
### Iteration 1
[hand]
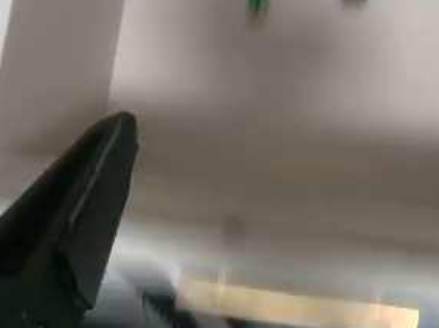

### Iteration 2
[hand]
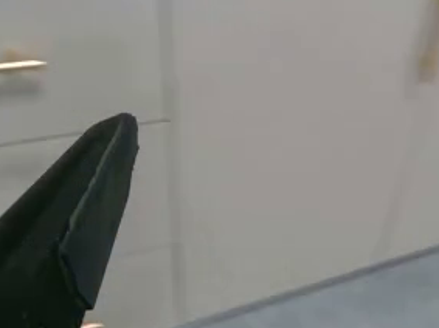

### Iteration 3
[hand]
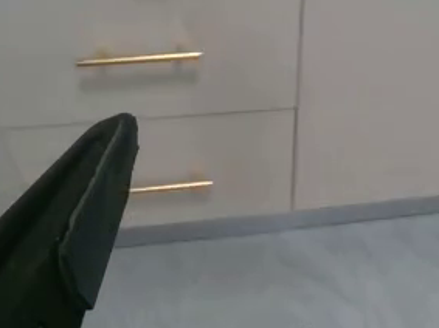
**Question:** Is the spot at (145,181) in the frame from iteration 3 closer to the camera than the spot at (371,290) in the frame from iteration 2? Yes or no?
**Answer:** yes

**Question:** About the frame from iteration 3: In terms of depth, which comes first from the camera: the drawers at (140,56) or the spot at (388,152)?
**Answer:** drawers at (140,56)

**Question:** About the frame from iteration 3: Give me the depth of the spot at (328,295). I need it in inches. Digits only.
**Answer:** 33.9

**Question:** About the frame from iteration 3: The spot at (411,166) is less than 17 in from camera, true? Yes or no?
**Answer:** no

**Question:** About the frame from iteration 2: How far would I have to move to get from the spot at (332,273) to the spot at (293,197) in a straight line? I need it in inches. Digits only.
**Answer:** 11.2

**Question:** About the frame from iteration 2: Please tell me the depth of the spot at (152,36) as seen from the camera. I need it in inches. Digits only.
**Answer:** 21.9

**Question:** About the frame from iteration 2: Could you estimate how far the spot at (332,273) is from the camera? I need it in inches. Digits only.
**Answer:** 40.3

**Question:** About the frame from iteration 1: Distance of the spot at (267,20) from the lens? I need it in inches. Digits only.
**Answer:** 16.0

